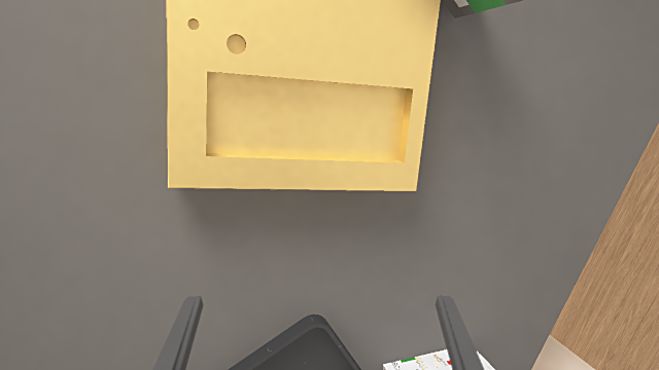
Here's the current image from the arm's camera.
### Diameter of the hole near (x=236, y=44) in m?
~0.011 metres

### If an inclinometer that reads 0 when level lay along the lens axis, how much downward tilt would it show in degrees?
~70°

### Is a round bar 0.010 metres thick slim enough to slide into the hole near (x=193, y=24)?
no

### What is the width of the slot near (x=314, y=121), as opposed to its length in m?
~0.051 metres

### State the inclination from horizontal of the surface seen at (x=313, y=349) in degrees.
~0°

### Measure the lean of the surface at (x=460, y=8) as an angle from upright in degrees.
~0°

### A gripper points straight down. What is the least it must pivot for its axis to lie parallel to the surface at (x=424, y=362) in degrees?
~0°

